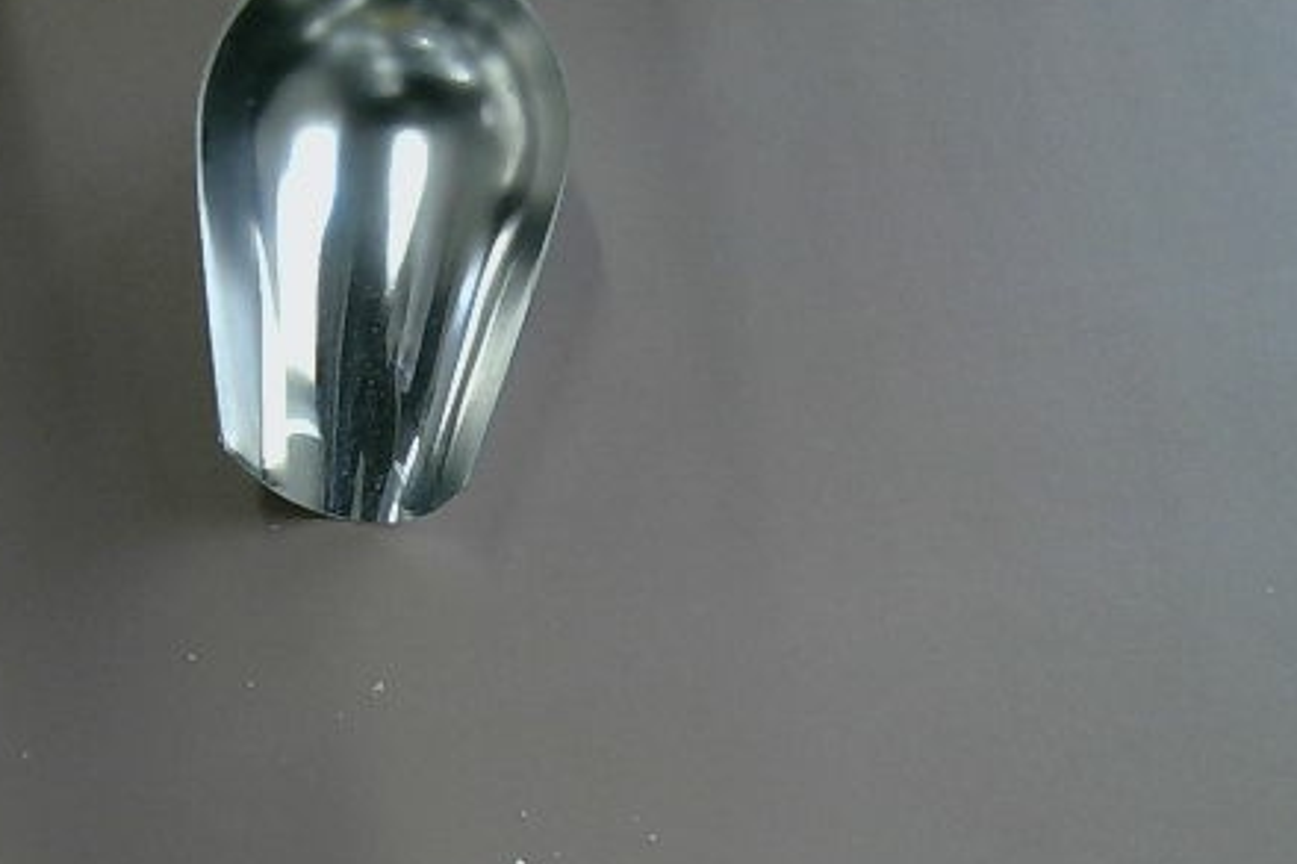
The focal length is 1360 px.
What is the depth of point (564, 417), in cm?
38.7
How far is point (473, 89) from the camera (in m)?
0.363
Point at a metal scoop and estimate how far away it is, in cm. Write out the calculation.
Pixel: (381, 122)
Endpoints: (201, 215), (552, 215)
Size in the image = 552 - 201 = 351 px
Physical size ≈ 9.3 cm
Depth = focal length × physical size / size in the image = 1360 × 9.3 / 351 = 36.0 cm
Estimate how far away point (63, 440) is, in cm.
39.0
